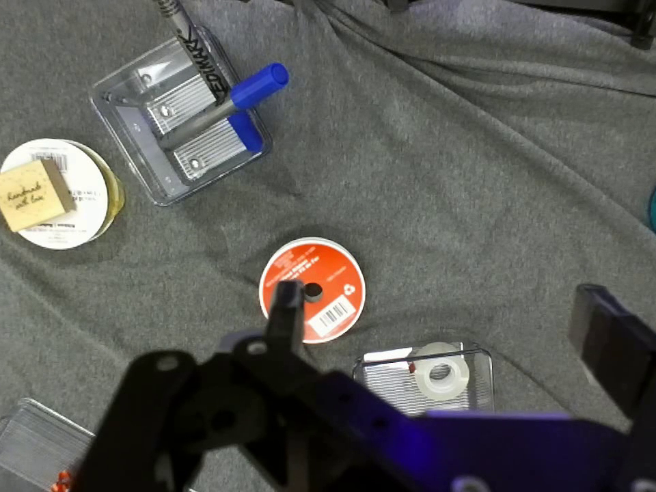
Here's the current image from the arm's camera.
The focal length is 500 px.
What depth would a depth sensor at the camera report for the spot at pixel (194, 320) (centimeters)? Round it. Answer in JSON.
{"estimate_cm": 50}
Looking at this photo, what's the depth of the spot at pixel (74, 342) (centimeters)? Round it. Answer in JSON.
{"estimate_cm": 52}
Can you see the white spool? Answer in JSON.
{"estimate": true}
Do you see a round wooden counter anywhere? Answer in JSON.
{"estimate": false}
Point to the grey-draped counter, then give the depth in centimeters. Answer in JSON.
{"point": [471, 184], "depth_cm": 49}
For this image, determine the depth of the orange-red spool. In centimeters, please. Round it. Answer in JSON.
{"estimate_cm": 48}
